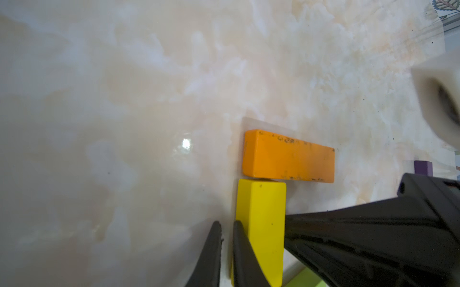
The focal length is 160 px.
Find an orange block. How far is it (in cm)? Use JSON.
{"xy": [278, 157], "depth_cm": 10.6}
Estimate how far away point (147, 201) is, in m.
0.081
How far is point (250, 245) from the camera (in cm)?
7.5
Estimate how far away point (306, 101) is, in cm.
14.6
